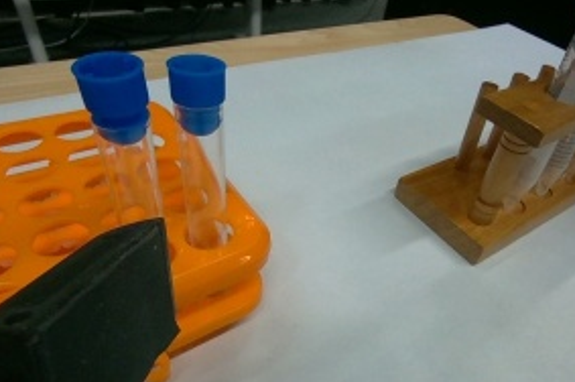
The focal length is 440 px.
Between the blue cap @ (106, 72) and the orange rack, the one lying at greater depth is the orange rack.
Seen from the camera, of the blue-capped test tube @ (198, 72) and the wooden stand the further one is the wooden stand.
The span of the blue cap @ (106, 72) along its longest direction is 23 millimetres.
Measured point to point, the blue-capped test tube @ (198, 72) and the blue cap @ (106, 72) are 23 millimetres apart.
